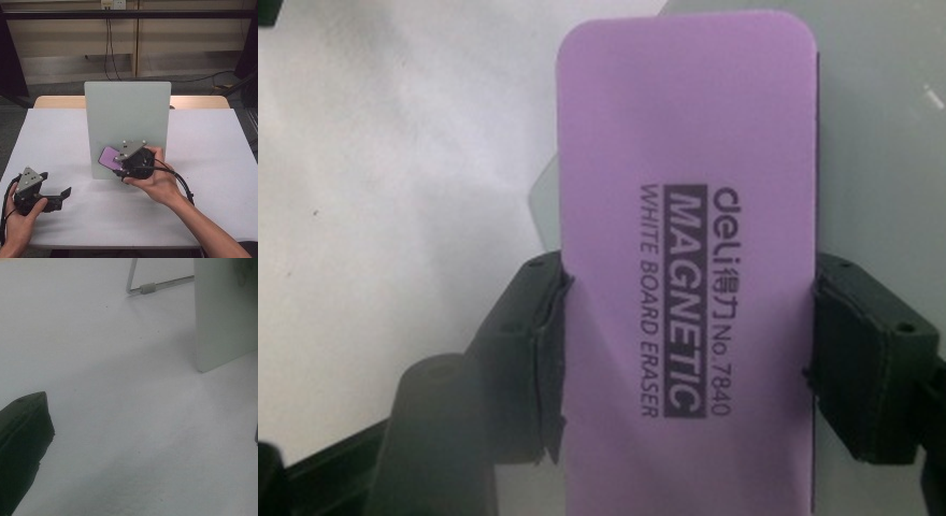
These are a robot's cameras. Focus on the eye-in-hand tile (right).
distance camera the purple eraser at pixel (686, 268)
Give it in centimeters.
7.8 centimeters

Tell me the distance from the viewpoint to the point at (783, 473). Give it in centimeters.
7.6 centimeters

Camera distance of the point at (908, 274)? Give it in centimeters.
10.6 centimeters

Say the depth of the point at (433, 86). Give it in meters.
0.221 meters

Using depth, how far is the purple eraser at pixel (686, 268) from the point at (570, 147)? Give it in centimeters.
2.9 centimeters

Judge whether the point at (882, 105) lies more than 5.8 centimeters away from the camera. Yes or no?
yes

